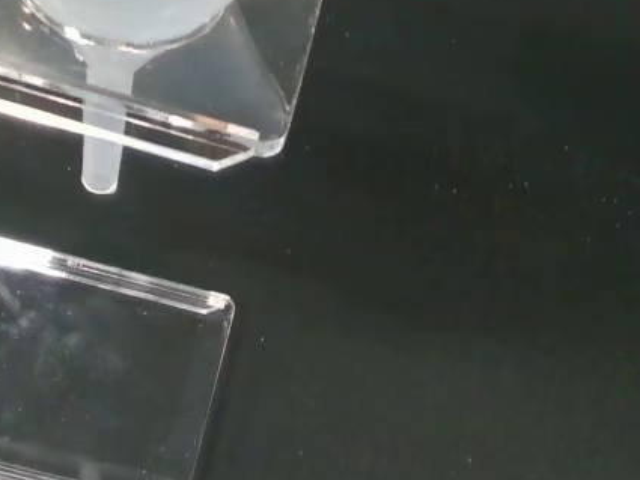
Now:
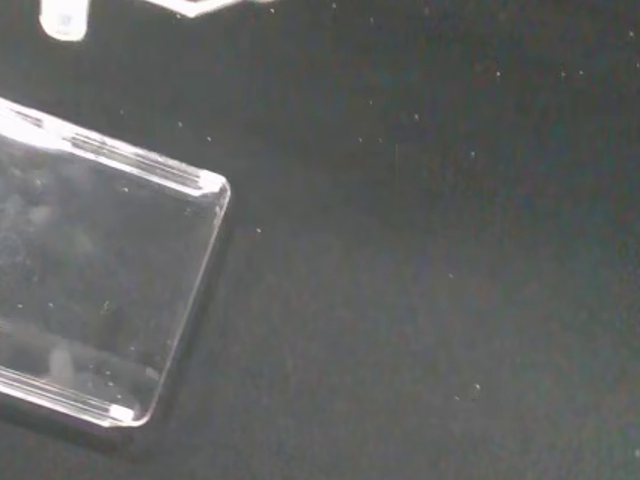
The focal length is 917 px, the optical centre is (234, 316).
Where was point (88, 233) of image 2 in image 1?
[115, 353]
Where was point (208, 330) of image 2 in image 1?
[226, 428]
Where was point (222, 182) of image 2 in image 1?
[227, 300]
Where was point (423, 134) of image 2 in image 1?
[397, 247]
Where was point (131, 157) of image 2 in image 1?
[146, 285]
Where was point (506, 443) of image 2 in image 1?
out of view
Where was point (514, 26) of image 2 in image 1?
[464, 151]
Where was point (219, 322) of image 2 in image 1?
[235, 421]
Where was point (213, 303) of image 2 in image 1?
[228, 405]
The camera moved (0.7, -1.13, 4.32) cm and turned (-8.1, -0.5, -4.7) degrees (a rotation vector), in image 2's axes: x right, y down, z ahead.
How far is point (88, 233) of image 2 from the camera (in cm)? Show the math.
Same point in image 1: (115, 353)
Lens distortion: small
Corrected for the turn = (115, 353) rotated by (8.1, 0.5, 4.7) degrees = (125, 214)
Shift in x = 125 − 88 = 37 px
Pixels from centre = 125 − 234 = -109 px
Depth = (focal length × move right − pixels from centre × move ahead) / shift = (917 × 0.7 − (-109) × 4.32) / 37 = (641.9 − (-470.88)) / 37 = 1112.78 / 37 = 30.1 cm
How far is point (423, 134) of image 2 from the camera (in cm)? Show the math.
Same point in image 1: (397, 247)
Lens distortion: small
Corrected for the turn = (397, 247) rotated by (8.1, 0.5, 4.7) degrees = (419, 129)
Shift in y = 129 − 134 = -5 px, too small to triangulate
Estimated depth ≈ 35.0 cm
